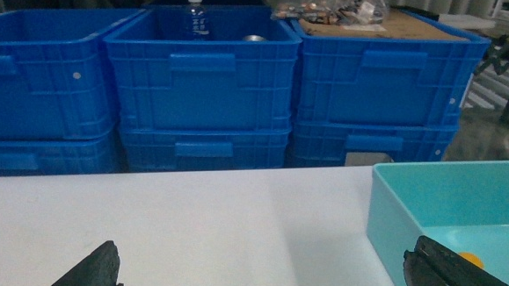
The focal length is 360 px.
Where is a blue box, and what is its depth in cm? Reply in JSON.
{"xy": [367, 82], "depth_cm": 62.2}
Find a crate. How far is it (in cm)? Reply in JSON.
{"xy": [226, 82], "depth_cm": 58.1}
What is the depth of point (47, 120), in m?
0.564
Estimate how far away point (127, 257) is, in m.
0.433
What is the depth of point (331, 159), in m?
0.701
